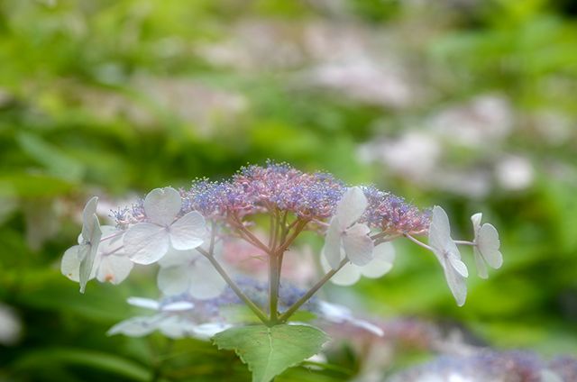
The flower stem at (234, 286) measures 0.002m across.
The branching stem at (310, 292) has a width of 0.002m.
